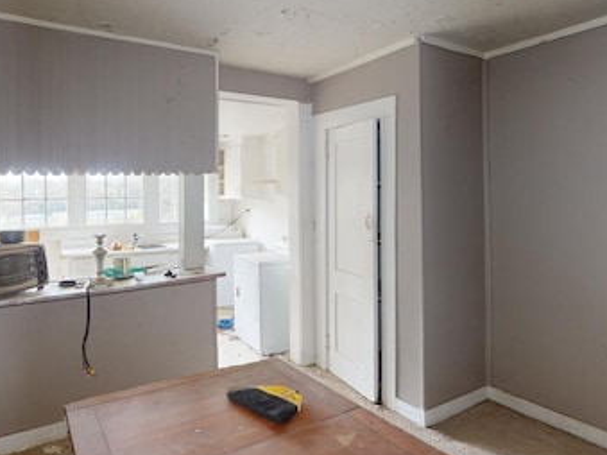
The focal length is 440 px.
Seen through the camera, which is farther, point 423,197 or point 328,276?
point 328,276

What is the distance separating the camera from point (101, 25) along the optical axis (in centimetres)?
241

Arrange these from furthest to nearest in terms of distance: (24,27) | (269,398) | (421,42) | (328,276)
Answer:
(328,276), (421,42), (24,27), (269,398)

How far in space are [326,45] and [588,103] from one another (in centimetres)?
152

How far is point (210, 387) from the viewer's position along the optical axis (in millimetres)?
1542

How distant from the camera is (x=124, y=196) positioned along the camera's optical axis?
5289mm

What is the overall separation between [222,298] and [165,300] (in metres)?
2.58

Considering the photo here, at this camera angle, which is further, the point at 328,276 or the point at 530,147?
the point at 328,276

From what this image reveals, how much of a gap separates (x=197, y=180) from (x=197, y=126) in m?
0.36

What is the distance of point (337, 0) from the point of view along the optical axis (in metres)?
2.24

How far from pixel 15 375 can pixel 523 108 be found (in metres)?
3.37

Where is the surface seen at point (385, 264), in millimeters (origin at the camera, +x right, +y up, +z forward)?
(526, -249, 2976)

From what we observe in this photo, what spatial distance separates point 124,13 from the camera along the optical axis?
227 centimetres

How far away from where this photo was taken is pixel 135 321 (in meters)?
2.63

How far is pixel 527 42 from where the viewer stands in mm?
2859

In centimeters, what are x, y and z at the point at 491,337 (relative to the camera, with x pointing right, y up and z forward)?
(125, -76, 310)

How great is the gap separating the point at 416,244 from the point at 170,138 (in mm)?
1671

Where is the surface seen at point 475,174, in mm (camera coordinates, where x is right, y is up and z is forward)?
(1113, 342, 3041)

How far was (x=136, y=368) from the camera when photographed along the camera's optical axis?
8.61ft

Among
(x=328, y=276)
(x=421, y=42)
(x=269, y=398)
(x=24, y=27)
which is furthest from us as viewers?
(x=328, y=276)

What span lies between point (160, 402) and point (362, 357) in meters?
1.96

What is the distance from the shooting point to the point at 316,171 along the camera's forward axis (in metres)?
3.54

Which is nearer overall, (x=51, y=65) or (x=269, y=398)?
(x=269, y=398)
